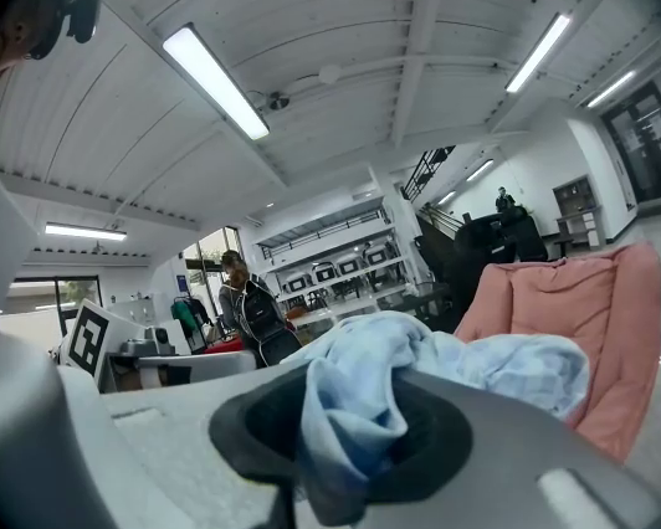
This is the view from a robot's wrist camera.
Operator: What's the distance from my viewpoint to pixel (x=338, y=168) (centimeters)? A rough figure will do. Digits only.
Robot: 292
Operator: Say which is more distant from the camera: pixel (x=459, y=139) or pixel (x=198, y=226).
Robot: pixel (x=198, y=226)
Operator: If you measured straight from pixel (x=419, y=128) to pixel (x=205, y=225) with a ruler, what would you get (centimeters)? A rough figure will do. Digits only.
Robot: 428
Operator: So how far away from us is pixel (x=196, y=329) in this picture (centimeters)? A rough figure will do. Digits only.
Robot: 411
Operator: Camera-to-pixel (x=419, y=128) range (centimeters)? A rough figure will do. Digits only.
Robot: 257
